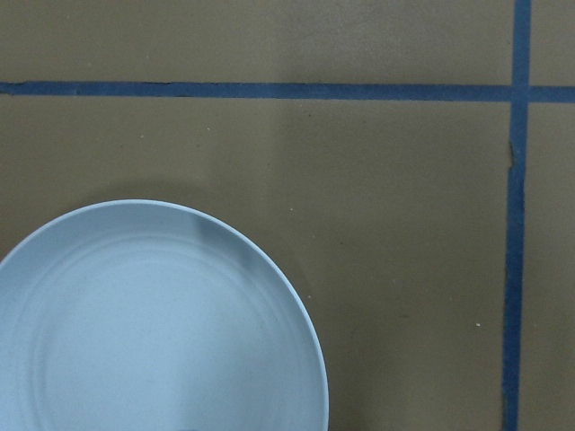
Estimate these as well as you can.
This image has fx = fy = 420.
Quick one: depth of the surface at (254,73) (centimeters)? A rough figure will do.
27 cm
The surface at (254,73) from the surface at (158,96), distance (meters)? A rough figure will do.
0.07 m
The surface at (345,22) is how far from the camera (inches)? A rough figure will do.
10 in
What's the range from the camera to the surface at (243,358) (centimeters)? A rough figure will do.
26 cm
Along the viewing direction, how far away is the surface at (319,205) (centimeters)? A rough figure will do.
26 cm
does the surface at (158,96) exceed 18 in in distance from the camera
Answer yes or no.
no
